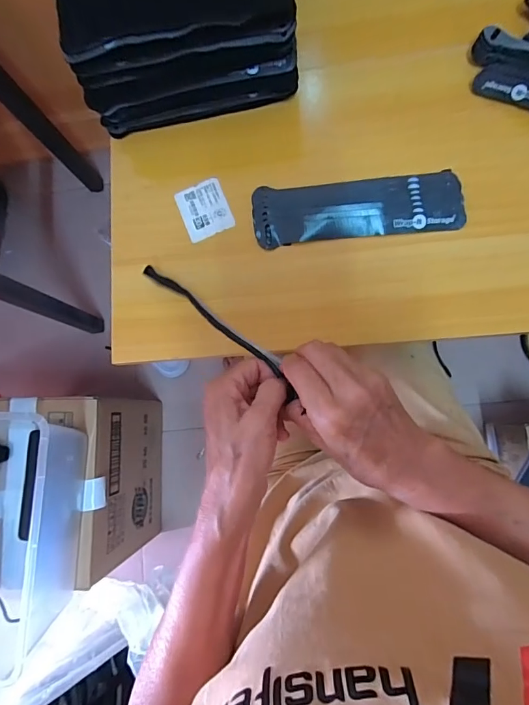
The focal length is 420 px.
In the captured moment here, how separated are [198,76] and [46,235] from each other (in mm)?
804

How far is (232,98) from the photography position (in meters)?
0.428

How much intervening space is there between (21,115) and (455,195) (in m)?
0.761

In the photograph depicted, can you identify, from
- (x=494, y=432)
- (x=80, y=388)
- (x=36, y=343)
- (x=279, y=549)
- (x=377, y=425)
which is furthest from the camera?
(x=36, y=343)

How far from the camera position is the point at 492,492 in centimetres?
28.2

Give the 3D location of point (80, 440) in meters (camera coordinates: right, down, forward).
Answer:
(-0.277, 0.133, 0.629)

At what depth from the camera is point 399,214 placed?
405mm

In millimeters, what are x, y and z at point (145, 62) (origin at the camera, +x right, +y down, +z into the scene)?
(-109, -266, 384)

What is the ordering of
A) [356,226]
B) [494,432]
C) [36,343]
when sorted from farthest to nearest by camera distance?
1. [36,343]
2. [494,432]
3. [356,226]

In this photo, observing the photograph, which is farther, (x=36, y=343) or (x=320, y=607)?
(x=36, y=343)

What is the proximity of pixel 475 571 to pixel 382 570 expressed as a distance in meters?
0.050

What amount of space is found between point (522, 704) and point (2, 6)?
1034mm

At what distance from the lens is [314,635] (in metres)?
0.215

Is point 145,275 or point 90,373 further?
point 90,373

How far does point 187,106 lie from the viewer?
1.424 ft

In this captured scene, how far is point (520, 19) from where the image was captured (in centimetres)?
43.0

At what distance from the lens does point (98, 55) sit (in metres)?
0.365

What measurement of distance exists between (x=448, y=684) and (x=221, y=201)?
41.4 cm

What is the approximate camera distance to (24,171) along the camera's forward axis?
1041 mm

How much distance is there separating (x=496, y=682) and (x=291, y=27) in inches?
18.41

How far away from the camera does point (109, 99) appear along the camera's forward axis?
16.20 inches

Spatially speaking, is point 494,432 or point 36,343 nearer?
point 494,432

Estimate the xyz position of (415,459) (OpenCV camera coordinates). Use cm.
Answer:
(10.1, 7.2, 27.9)
